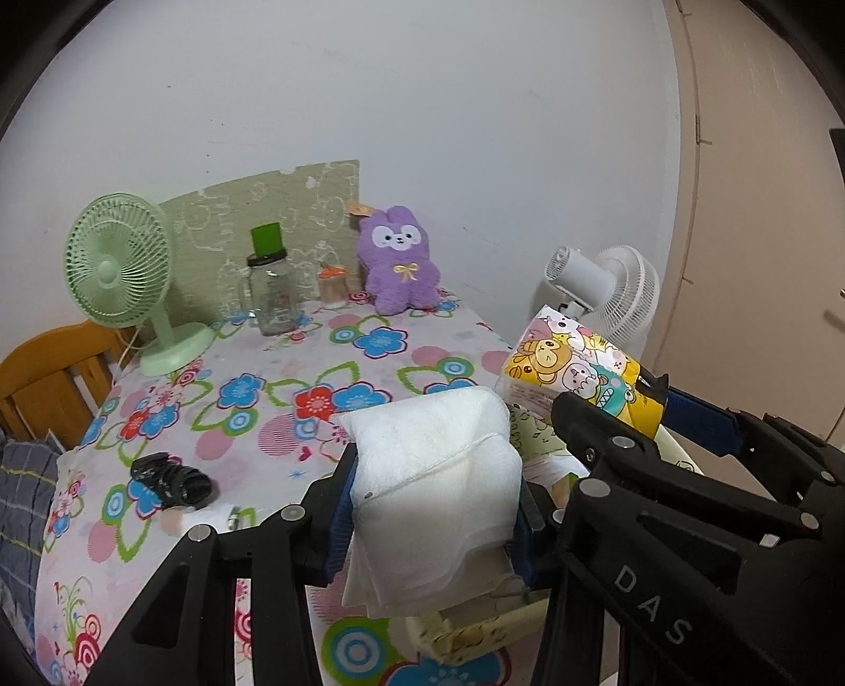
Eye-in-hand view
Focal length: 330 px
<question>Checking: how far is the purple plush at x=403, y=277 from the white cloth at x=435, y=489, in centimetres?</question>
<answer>50.6 cm</answer>
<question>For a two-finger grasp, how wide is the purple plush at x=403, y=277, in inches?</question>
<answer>4.7 in</answer>
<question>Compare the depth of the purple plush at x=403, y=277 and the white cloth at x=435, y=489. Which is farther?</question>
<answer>the purple plush</answer>
